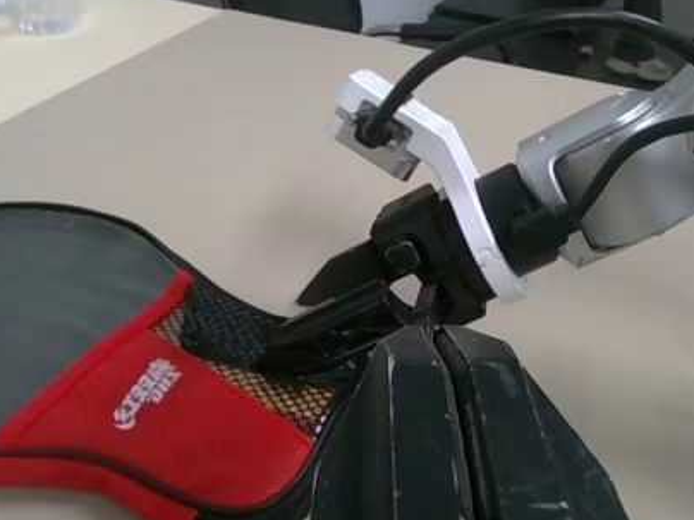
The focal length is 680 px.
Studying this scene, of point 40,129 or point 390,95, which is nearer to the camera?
point 390,95

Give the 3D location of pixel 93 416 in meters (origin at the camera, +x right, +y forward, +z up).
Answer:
(-0.102, 0.273, -0.063)

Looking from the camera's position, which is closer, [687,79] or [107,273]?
[687,79]

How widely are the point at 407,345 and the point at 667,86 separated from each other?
221 mm

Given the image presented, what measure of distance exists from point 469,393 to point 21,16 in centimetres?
72.9

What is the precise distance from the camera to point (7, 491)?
270mm

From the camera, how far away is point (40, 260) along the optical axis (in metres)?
0.36

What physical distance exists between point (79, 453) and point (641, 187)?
23.6 cm

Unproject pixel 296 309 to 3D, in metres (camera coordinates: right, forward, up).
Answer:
(-0.026, 0.359, -0.027)

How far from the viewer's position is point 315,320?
285 mm

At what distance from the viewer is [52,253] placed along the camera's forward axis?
0.37 m

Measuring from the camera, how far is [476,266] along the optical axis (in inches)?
10.54

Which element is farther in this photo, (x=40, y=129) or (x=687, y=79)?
(x=40, y=129)

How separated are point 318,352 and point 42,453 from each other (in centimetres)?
11.4

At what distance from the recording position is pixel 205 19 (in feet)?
2.46

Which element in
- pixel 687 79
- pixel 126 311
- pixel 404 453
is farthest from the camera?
pixel 126 311

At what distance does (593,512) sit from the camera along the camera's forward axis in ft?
0.20

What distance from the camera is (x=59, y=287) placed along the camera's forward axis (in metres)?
0.35

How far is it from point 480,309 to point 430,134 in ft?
0.25

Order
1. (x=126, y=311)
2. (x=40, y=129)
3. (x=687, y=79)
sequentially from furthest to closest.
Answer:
(x=40, y=129) → (x=126, y=311) → (x=687, y=79)

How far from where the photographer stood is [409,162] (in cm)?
26.9

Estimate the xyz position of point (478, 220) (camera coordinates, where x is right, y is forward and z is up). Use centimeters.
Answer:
(5.0, 25.9, 1.5)
